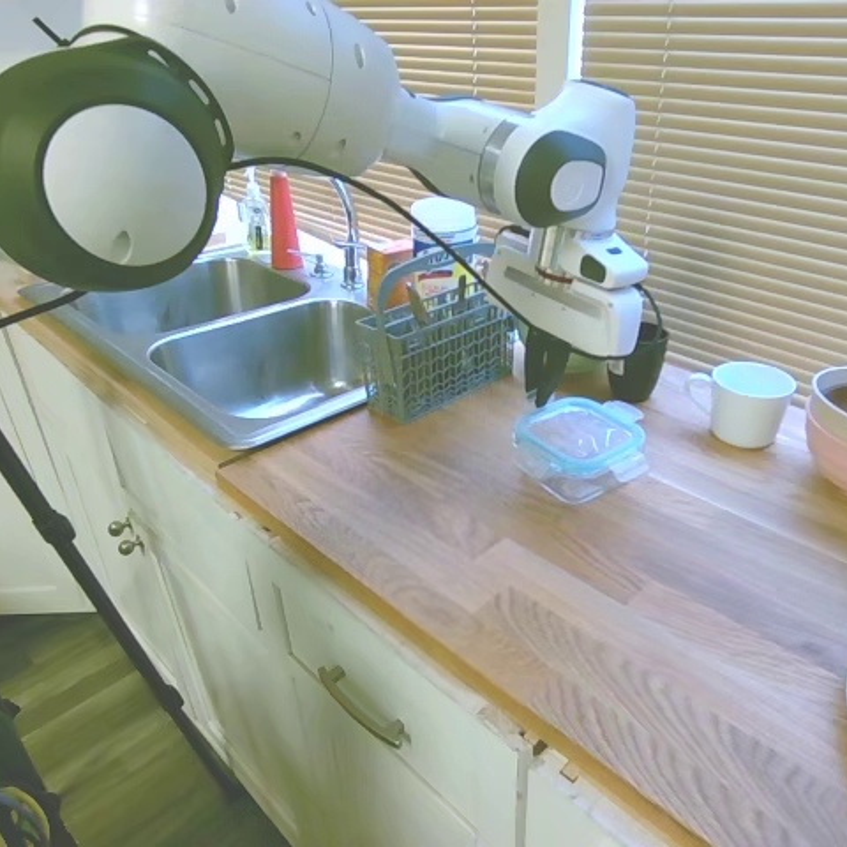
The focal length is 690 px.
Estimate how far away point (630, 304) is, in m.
0.695
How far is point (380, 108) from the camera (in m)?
0.435
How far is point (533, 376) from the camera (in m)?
0.816
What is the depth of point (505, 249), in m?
0.783
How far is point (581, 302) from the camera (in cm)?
72.7
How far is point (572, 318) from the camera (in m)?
0.738
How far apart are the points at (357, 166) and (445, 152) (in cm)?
20.2
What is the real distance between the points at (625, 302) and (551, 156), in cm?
17.1
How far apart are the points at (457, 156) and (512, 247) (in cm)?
16.3
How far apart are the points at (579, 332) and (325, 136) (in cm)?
37.9
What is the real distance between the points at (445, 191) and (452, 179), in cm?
2.8
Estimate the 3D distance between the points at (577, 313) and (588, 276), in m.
0.052
